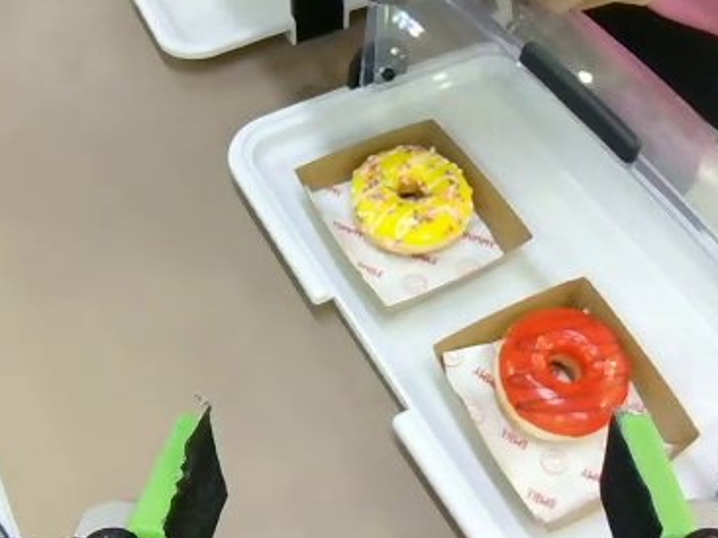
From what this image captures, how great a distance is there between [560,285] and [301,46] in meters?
0.359

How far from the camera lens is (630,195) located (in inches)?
22.62

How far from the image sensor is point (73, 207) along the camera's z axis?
1.839 feet

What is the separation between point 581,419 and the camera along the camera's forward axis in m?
0.432

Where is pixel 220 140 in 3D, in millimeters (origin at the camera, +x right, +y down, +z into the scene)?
(-121, -110, 603)

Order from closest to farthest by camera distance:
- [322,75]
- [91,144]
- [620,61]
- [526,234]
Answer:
[620,61] < [526,234] < [91,144] < [322,75]

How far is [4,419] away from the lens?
18.04 inches

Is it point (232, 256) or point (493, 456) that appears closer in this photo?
point (493, 456)

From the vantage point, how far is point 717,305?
0.517m

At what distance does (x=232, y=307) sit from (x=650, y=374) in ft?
0.983

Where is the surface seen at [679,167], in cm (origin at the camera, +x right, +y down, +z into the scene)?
(17.0, -5.3, 34.7)

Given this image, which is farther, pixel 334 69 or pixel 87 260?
pixel 334 69

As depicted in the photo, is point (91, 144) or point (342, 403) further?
point (91, 144)

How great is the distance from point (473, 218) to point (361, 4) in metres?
0.285

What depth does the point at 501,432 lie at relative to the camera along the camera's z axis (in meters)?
0.451

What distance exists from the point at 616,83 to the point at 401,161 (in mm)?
204

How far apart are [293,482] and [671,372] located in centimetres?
28.2

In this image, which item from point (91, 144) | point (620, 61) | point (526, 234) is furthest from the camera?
point (91, 144)

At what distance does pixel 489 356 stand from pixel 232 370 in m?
0.177

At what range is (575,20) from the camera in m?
0.431

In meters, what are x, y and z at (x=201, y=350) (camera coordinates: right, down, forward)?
(-0.112, 0.058, 0.494)

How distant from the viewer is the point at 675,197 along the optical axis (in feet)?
1.103

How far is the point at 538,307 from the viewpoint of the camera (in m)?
0.488
